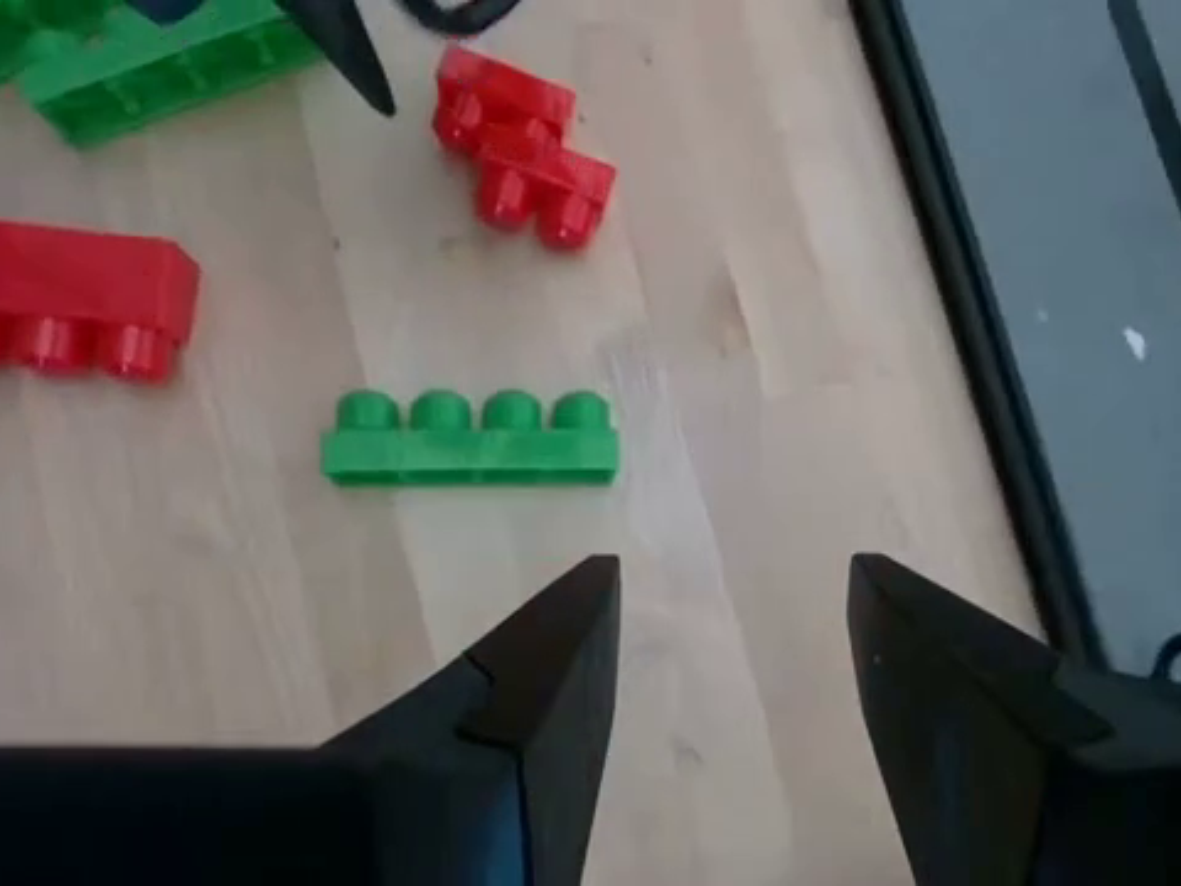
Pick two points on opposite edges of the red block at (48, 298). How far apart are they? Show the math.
Physical size ≈ 5.8 cm
Edges: (40, 370), (56, 229)
Size in pixels = √((56 - 40)² + (370 - 229)²) = 142 px
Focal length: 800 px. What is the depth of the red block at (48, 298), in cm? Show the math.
Depth = focal length · physical size / size in pixels = 800 · 5.8 / 142 = 32.7 cm
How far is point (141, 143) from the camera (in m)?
0.37
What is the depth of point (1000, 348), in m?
0.42
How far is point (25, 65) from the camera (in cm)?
35.7
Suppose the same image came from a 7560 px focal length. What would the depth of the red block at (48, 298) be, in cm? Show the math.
Depth = focal length · physical size / size in pixels = 7560 · 5.8 / 142 = 308.8 cm
